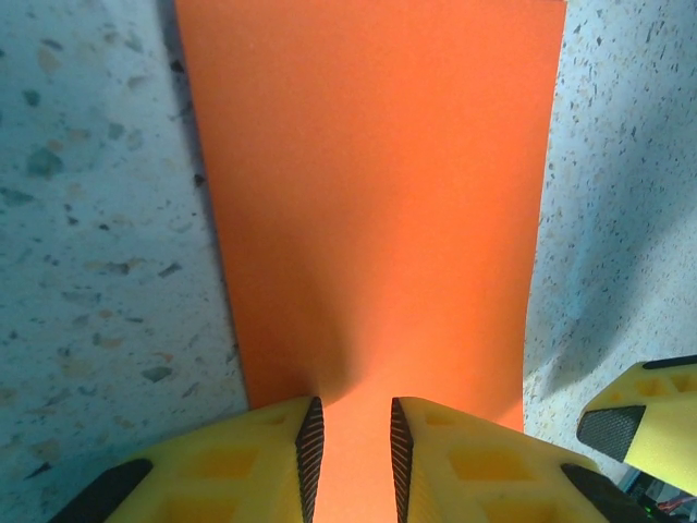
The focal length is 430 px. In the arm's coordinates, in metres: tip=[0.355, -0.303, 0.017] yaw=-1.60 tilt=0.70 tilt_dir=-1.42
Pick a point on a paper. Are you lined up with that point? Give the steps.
Paper: at (350, 451)
Spot straight below the gripper: (337, 402)
Gap right in the picture ≈ 0.003 m
Gap up in the picture ≈ -0.017 m
Picture right, in the arm's axes = (cos(yaw), sin(yaw)) = (cos(-1.60), sin(-1.60)) = (-0.029, -1.000)
Picture up, in the arm's axes = (-sin(yaw), cos(yaw)) = (1.000, -0.029)
Move = gap right * picture right + gap up * picture up = 0.003 * (-0.029, -1.000) + (-0.017) * (1.000, -0.029) = (-0.017, -0.003) m
Target = tip + move = (0.355, -0.303) + (-0.017, -0.003) = (0.338, -0.306) m
Length of the move = sqrt((-0.017)^2 + (-0.003)^2) = 0.017 m
Lined up (within 0.02 m)? 0.017 < 0.02, so yes
